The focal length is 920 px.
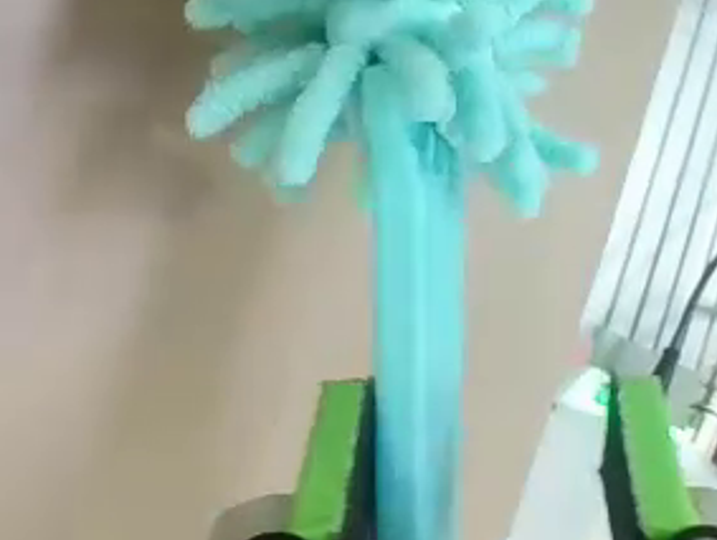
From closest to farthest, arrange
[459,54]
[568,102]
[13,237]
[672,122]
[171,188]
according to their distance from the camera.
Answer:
[459,54], [13,237], [171,188], [568,102], [672,122]

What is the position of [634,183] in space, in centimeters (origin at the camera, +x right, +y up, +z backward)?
(17.0, 5.2, -54.9)

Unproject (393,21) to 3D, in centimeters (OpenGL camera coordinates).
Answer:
(0.5, 3.5, -12.8)

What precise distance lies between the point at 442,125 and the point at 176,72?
10.6 centimetres

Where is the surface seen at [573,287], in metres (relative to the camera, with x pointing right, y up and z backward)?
(0.076, -0.007, -0.319)

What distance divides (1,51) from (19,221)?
0.039 metres

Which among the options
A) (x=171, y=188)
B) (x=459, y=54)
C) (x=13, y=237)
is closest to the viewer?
(x=459, y=54)

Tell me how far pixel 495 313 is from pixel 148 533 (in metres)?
0.132

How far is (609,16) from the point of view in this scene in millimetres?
312

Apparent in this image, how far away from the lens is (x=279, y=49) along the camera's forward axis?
14.0 cm

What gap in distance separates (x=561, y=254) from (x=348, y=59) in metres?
0.198

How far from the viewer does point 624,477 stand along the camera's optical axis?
12.4 centimetres

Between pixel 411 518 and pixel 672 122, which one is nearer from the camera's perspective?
pixel 411 518

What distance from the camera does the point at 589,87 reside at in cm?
30.9

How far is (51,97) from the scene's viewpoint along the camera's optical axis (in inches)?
8.00

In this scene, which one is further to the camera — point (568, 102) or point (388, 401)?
point (568, 102)

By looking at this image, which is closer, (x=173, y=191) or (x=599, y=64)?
(x=173, y=191)

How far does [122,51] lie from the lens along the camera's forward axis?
21.2cm

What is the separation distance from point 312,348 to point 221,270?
0.124ft

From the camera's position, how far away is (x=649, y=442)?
126 millimetres

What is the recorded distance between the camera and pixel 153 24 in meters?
0.215

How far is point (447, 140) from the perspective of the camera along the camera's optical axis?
13.9 cm
